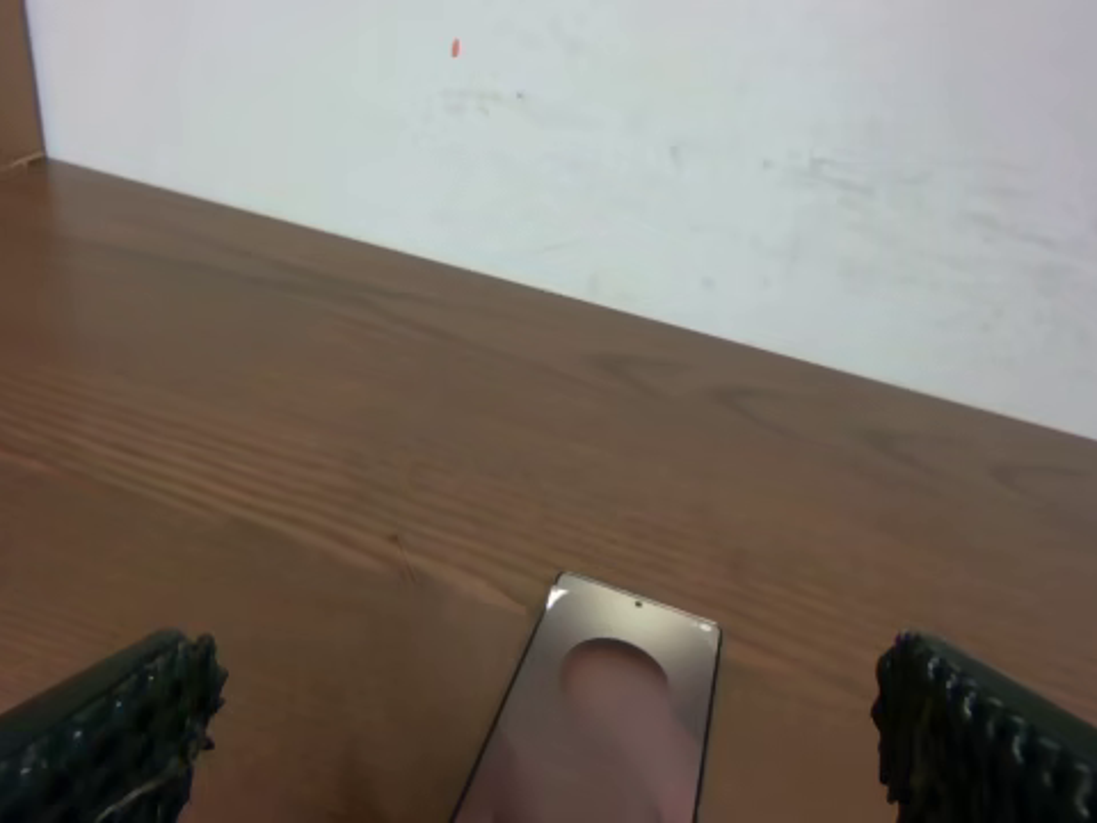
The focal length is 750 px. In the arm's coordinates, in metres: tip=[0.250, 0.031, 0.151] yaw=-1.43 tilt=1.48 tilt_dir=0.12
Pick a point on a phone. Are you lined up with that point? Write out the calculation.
Phone: pixel (593, 755)
Spot straight below the gripper: below the picture
Offset right in the picture ≈ 0.052 m
Offset up in the picture ≈ 0.102 m
Picture right, in the arm's axes = (cos(yaw), sin(yaw)) = (cos(-1.43), sin(-1.43)) = (0.140, -0.990)
Picture up, in the arm's axes = (-sin(yaw), cos(yaw)) = (0.990, 0.140)
Move = offset right * picture right + offset up * picture up = 0.052 * (0.140, -0.990) + 0.102 * (0.990, 0.140) = (0.108, -0.037) m
Target = tip + move = (0.250, 0.031) + (0.108, -0.037) = (0.358, -0.006) m
Length of the move = sqrt(0.108^2 + (-0.037)^2) = 0.114 m
Lined up (within 0.02 m)? 0.114 >= 0.02, so no
